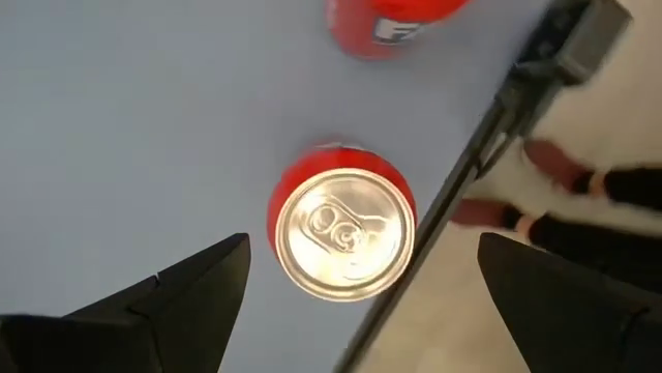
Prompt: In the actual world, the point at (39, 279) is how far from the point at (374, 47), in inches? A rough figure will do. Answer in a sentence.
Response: A straight line from the point at (39, 279) to the point at (374, 47) would be 11 inches long.

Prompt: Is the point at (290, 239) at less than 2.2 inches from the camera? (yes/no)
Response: no

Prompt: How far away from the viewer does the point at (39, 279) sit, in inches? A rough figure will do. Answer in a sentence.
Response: The distance from the camera to the point at (39, 279) is 9 inches.

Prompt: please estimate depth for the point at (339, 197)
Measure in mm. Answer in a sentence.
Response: The point at (339, 197) has a depth from the camera of 125 millimeters.

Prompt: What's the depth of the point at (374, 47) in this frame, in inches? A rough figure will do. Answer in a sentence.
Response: The distance from the camera to the point at (374, 47) is 7 inches.

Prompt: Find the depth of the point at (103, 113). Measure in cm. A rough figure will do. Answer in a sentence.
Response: From where the picture was taken, the point at (103, 113) is about 22 centimeters away.

